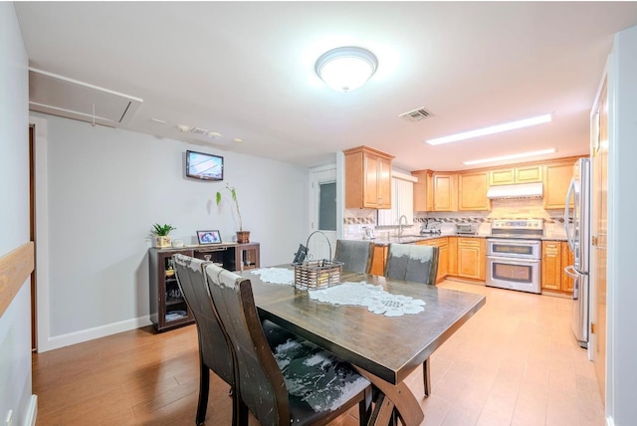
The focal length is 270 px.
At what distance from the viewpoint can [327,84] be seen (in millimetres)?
1761

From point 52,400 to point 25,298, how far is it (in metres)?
0.77

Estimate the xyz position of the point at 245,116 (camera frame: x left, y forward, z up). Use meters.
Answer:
(0.70, 2.55, 0.91)

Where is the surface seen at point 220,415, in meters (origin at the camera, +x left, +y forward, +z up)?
(0.60, 1.65, -1.25)

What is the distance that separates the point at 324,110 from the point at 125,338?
298 centimetres

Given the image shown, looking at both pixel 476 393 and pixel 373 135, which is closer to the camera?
pixel 476 393

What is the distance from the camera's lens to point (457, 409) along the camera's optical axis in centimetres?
170

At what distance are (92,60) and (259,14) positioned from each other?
1176mm

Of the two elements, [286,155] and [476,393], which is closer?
[476,393]

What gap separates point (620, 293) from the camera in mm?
1399

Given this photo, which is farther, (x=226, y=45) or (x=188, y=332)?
(x=188, y=332)

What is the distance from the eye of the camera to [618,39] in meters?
1.41

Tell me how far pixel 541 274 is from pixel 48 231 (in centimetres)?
628

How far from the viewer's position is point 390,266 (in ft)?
7.51

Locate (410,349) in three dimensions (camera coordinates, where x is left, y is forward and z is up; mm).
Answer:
(-329, 958, -489)

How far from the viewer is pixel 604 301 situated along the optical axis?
5.44 ft

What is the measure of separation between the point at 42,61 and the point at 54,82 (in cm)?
26

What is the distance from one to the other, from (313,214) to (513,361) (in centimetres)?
337

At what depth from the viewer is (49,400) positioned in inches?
70.4

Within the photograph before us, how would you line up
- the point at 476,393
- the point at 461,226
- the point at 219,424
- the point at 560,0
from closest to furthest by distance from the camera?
the point at 560,0 < the point at 219,424 < the point at 476,393 < the point at 461,226

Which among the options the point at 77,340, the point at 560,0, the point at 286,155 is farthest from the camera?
the point at 286,155

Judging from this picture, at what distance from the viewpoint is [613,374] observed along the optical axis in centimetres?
143

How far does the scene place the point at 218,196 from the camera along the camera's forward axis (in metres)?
3.50
